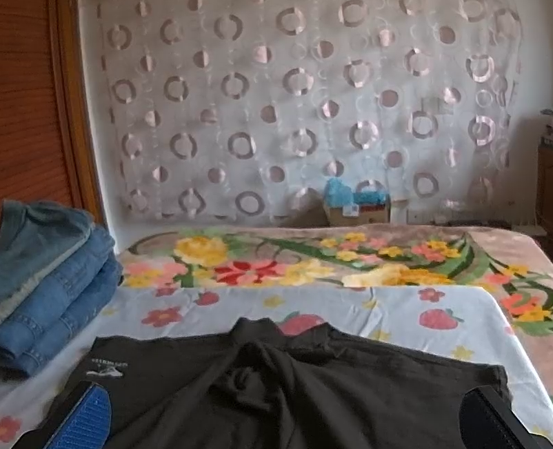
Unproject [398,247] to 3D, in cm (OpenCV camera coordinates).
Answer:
(40.6, 7.4, 137.5)

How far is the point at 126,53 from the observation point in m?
2.15

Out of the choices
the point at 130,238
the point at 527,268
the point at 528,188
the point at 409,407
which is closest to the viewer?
the point at 409,407

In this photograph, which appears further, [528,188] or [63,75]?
[528,188]

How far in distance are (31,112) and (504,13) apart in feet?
7.01

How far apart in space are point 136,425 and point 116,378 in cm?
9.5

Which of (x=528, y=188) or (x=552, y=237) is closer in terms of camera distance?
(x=552, y=237)

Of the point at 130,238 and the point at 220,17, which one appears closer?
the point at 220,17

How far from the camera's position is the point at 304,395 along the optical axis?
1.109 ft

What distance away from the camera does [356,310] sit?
50.3cm

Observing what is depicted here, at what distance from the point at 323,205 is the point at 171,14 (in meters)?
1.33

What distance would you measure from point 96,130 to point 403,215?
5.887 ft

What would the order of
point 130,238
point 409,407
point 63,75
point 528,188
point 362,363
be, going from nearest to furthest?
point 409,407
point 362,363
point 63,75
point 528,188
point 130,238

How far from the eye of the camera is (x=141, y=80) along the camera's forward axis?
85.92 inches

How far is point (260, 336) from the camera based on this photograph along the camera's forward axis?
0.44 m

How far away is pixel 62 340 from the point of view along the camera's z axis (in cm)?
45.7

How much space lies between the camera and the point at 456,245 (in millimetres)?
1349

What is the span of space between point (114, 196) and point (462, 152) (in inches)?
77.14

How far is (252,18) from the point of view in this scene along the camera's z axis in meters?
2.00

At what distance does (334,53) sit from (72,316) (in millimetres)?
1880

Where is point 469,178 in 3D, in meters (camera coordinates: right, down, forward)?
(0.992, -0.250, 2.032)

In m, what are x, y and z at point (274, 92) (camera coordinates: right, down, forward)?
(-0.014, -0.674, 2.109)

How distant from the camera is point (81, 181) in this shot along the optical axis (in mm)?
1423
